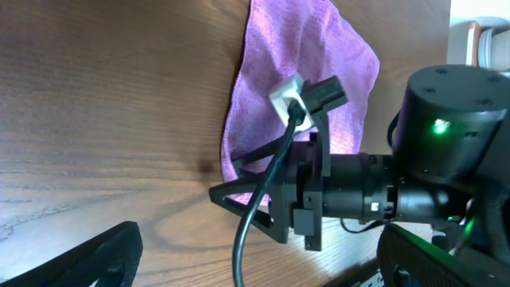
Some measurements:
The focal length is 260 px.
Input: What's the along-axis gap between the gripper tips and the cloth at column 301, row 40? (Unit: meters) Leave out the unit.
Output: 0.305
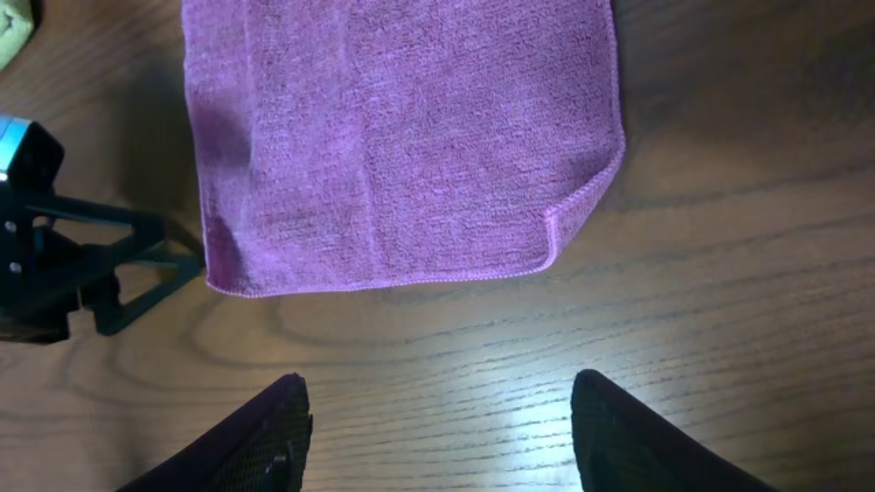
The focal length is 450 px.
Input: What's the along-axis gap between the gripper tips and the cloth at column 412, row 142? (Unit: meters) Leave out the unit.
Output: 0.184
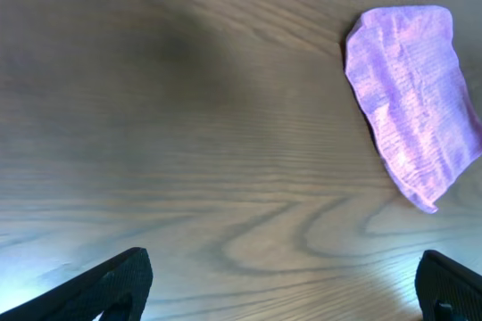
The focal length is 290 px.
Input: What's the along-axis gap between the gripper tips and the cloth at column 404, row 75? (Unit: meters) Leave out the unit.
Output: 0.389
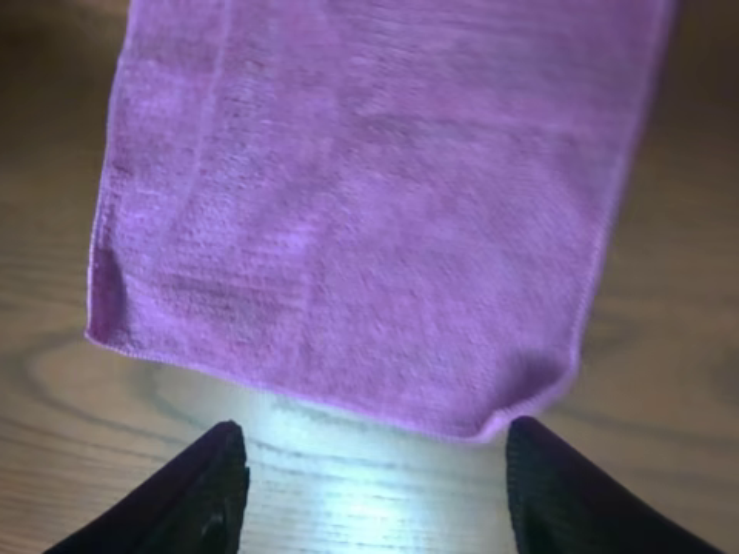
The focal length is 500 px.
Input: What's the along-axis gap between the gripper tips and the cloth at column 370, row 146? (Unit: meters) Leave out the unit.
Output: 0.205
